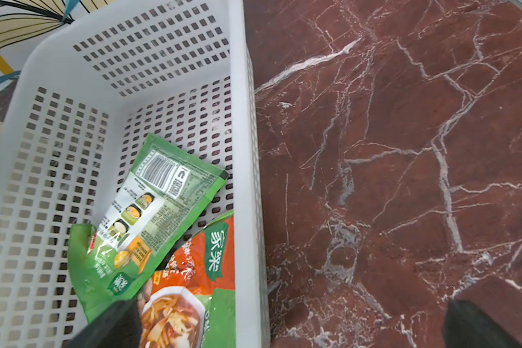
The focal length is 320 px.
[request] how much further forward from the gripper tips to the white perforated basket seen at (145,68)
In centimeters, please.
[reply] roughly 29.7 cm
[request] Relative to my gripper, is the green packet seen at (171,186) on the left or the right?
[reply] left
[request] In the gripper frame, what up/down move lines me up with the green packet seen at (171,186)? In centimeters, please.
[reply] 10.7 cm down
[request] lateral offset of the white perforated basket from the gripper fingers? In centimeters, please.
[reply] 16.7 cm left
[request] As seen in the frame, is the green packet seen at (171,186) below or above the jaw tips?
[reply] above
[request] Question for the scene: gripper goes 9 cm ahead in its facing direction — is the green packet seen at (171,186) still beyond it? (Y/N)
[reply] Y
